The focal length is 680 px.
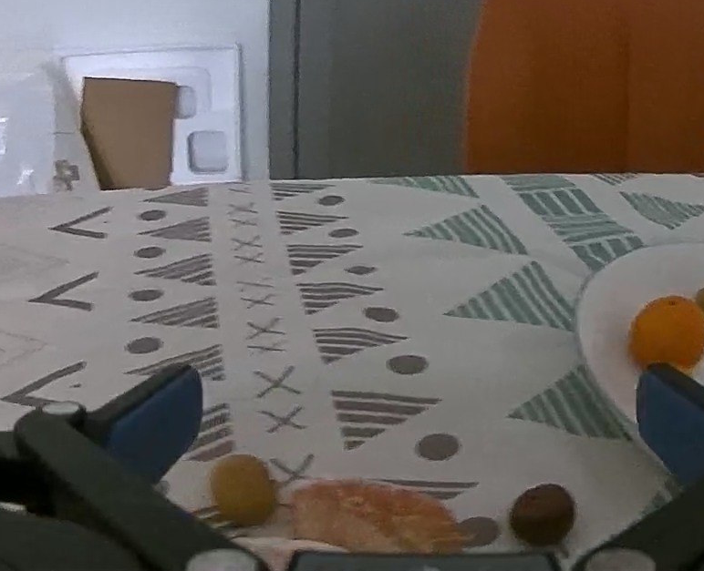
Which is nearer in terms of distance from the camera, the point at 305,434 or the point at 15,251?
the point at 305,434

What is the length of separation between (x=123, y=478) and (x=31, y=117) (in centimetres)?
155.0

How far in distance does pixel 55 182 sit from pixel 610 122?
1183 millimetres

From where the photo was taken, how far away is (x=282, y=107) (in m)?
1.655

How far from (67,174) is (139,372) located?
1296 mm

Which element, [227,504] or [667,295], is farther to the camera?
[667,295]

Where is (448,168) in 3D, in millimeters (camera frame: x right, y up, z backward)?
(259, 317, -1801)

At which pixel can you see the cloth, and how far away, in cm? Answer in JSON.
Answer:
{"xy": [266, 276], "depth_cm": 39.2}

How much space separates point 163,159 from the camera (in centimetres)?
161.9

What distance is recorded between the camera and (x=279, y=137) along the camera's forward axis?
1.697 metres

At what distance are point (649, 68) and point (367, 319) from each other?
603 mm

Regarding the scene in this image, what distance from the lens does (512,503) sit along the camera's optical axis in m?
0.261

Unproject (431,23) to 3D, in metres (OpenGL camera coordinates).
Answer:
(0.191, 0.648, -1.584)

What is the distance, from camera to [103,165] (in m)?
1.599

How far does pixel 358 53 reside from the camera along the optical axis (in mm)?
1603

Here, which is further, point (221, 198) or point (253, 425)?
point (221, 198)

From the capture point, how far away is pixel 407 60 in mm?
1628

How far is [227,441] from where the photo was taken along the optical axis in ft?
0.931
